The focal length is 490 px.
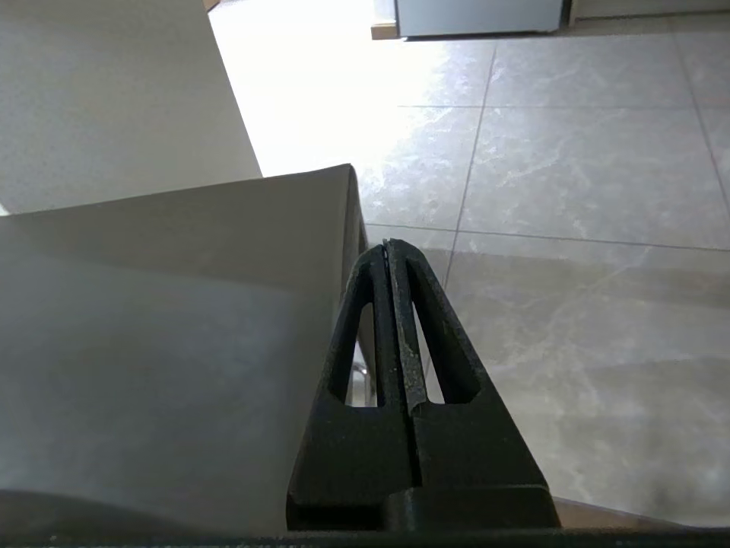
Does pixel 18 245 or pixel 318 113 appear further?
pixel 318 113

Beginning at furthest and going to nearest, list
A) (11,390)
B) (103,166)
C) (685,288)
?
(685,288)
(103,166)
(11,390)

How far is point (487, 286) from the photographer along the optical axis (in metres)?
1.093

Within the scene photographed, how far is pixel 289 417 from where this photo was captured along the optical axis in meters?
0.304

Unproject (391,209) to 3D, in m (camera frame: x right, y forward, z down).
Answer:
(0.067, 1.316, -0.171)

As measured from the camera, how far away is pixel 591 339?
97.1 cm

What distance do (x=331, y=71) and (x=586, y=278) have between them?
1.318 metres

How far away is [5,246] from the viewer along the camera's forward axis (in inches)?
18.84

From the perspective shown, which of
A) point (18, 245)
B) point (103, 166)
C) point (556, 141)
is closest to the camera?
point (18, 245)

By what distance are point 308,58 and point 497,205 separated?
119.3 cm

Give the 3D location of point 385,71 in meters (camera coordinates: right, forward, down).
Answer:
(0.076, 1.854, -0.757)

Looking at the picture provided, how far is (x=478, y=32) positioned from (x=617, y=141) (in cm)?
82.0

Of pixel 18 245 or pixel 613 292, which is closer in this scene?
pixel 18 245

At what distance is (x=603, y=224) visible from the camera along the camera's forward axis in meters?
1.174

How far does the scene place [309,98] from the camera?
1.794 metres

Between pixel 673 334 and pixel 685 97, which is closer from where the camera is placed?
pixel 673 334

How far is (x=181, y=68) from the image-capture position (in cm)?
91.7

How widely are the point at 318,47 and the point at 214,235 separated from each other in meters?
1.902

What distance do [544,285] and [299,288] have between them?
82.5 centimetres

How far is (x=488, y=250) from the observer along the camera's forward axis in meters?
1.169

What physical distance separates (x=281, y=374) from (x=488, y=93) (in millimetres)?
1551

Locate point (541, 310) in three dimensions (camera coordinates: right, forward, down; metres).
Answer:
(0.364, 1.032, 0.076)

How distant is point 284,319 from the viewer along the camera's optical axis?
355mm
